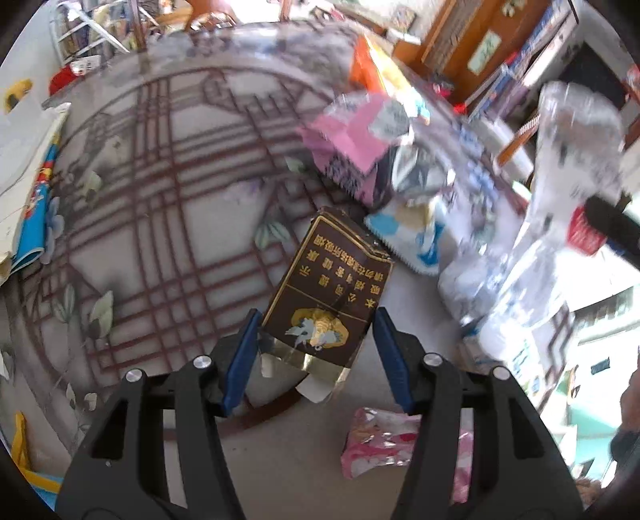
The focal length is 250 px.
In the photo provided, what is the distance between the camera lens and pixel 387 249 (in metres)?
0.197

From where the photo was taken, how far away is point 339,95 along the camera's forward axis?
0.273m

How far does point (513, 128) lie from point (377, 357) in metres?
3.717

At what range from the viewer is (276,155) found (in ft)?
0.699

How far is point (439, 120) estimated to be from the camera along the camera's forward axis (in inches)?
11.98

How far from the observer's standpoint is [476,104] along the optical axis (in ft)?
5.154

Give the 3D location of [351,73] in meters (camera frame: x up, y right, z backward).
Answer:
(0.252, 0.047, -0.280)

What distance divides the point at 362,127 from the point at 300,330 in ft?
0.472

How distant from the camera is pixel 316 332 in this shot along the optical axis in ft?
0.352

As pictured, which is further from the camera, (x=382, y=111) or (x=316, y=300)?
(x=382, y=111)

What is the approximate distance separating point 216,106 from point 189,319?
0.228m

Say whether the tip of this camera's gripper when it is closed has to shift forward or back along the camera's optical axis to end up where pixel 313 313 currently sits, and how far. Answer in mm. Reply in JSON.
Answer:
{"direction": "back", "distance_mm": 22}

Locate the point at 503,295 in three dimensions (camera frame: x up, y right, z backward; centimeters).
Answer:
(-3.2, 13.2, -13.7)

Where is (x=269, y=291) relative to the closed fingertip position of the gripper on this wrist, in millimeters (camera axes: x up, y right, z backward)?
(7, -34, -37)

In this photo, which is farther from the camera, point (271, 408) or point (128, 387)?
point (271, 408)

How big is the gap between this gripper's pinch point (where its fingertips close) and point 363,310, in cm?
2.9

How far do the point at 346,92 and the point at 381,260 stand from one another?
0.268 metres

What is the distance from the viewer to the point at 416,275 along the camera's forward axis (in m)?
0.194

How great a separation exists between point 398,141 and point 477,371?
0.205 m

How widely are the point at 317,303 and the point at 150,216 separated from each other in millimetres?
159

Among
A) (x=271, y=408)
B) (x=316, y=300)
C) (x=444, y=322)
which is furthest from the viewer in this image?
(x=444, y=322)

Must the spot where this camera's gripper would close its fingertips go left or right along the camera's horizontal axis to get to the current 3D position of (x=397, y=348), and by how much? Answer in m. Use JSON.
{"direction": "right", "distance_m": 0.030}

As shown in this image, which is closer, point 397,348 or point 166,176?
point 397,348

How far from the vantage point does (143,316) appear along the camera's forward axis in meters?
0.140

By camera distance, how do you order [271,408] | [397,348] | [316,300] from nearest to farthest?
[397,348] → [316,300] → [271,408]

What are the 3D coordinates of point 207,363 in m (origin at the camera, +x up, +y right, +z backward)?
(-0.039, -0.038, -0.073)

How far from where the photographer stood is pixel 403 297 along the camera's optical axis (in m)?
0.185
